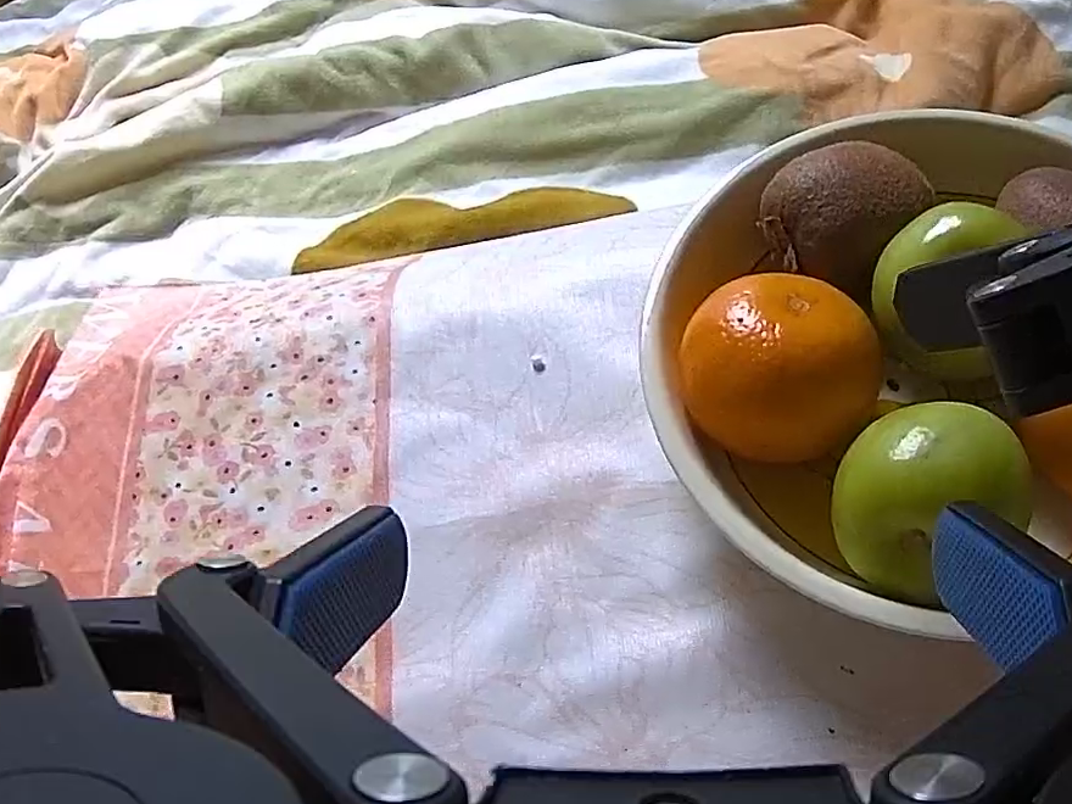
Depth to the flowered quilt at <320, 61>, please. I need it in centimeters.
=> 75.0 cm
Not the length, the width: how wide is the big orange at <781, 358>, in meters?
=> 0.058 m
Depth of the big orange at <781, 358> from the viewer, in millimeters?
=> 247 mm
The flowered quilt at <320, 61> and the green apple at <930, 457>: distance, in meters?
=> 0.702 m
